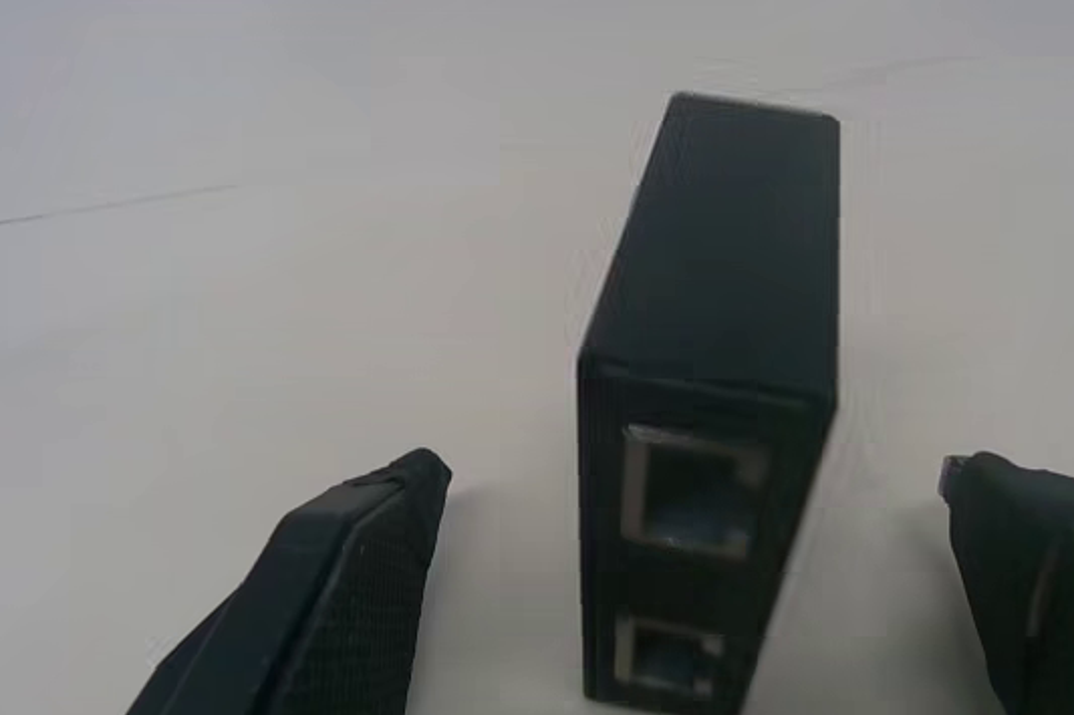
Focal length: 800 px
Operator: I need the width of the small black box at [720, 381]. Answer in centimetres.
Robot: ~2.0 centimetres
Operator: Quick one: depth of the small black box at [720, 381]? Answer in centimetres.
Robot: ~6.2 centimetres
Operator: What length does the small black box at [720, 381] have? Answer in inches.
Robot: ~2.9 inches
